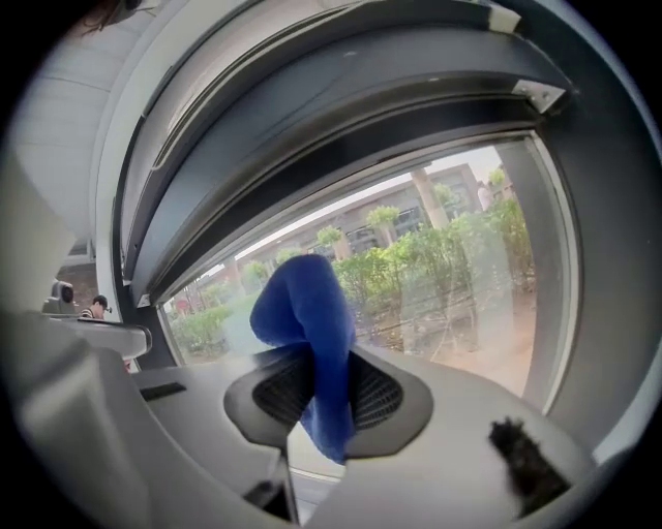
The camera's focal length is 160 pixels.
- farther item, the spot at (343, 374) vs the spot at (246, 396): The spot at (343, 374).
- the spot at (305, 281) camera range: 9.8 cm.
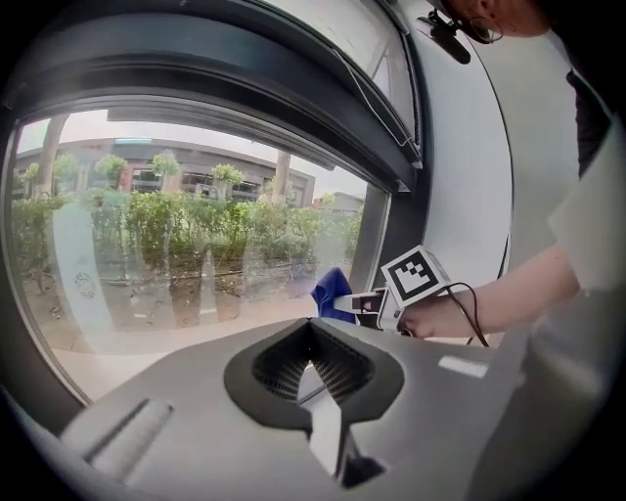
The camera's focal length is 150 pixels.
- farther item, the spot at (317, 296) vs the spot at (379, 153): The spot at (317, 296).
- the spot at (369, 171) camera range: 30.0 cm.
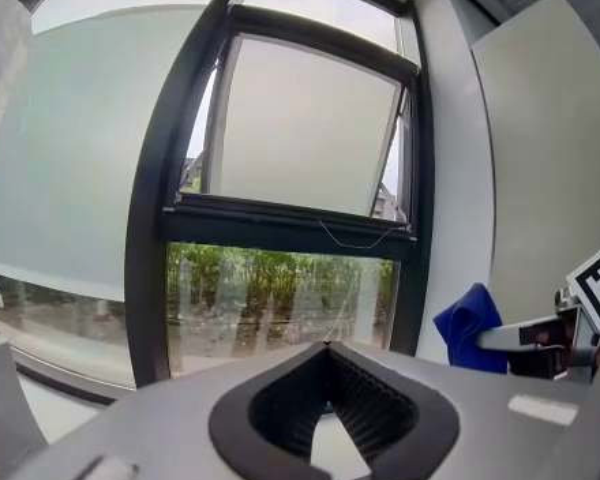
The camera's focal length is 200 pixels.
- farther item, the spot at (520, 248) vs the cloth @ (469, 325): The spot at (520, 248).
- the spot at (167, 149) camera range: 50.4 cm.
